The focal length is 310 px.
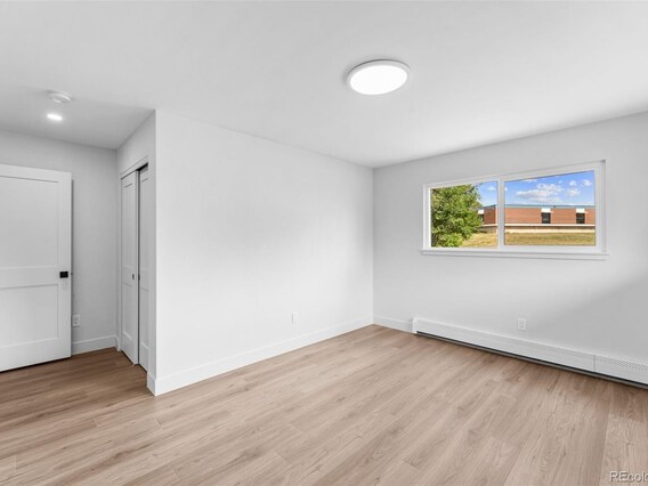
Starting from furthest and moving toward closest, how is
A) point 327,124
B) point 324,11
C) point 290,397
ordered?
1. point 327,124
2. point 290,397
3. point 324,11

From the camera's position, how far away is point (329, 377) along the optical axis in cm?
303

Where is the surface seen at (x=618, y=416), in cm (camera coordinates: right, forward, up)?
(219, 233, -129)

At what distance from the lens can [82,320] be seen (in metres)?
3.62

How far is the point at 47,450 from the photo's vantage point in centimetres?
192

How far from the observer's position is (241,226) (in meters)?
3.26

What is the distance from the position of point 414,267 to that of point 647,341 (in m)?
2.33

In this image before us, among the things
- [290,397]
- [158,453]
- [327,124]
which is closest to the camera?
[158,453]

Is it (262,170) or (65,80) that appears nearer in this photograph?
(65,80)

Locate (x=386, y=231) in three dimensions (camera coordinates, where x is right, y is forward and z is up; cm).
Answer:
(96, 477, 18)

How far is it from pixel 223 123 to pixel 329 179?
167 centimetres

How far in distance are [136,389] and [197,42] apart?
2.81m

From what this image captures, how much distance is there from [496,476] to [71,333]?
4.25 metres

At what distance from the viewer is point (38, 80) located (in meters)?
2.15

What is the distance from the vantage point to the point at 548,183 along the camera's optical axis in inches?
136

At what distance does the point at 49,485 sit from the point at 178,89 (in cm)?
260

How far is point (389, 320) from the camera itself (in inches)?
185

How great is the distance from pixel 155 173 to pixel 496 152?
369 centimetres

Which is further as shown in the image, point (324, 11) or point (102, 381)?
point (102, 381)

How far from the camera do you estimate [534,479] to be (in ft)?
5.69

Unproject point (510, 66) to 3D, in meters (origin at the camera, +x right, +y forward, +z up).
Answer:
(1.24, 2.07, 1.17)

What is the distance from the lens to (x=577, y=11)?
158 centimetres

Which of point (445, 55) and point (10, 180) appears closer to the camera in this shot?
point (445, 55)
